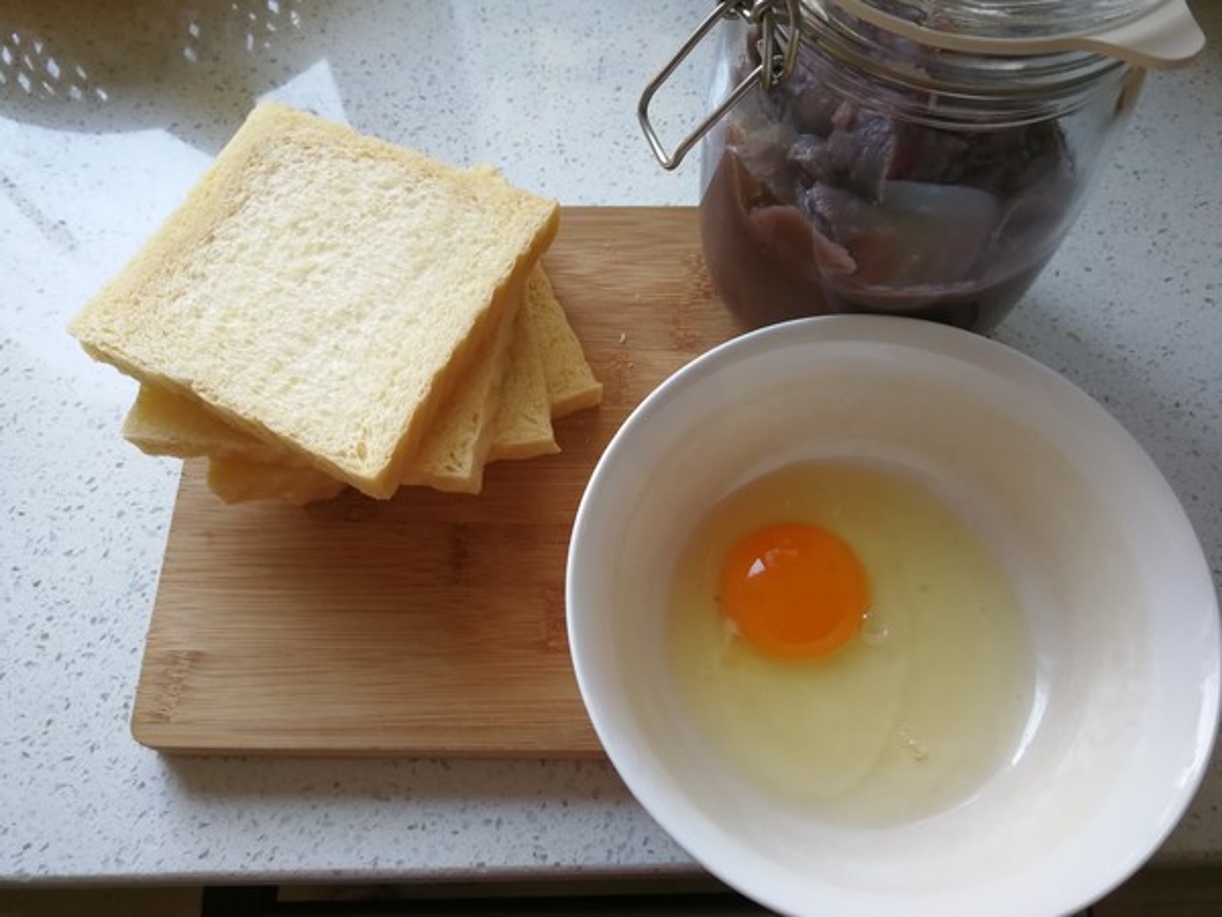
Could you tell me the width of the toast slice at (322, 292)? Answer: 11.4 centimetres
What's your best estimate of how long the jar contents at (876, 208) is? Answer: 9.3 centimetres
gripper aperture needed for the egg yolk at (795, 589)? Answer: 4.0 centimetres
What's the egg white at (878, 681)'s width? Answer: 10.0 centimetres
